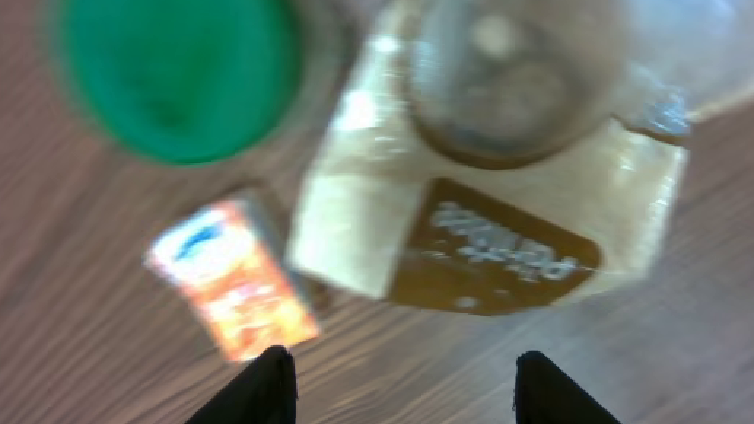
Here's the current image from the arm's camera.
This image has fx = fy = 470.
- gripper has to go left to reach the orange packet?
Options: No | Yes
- Yes
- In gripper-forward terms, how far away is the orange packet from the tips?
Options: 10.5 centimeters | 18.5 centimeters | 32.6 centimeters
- 10.5 centimeters
